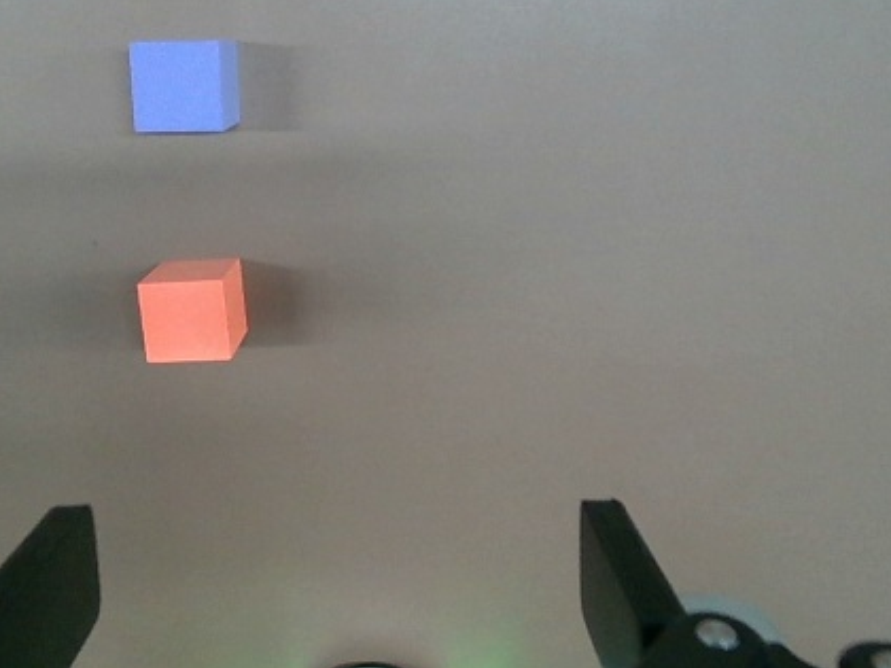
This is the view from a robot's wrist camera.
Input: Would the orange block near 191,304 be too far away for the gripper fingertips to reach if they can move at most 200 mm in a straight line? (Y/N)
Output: Y.
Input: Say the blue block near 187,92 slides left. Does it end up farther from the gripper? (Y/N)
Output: Y.
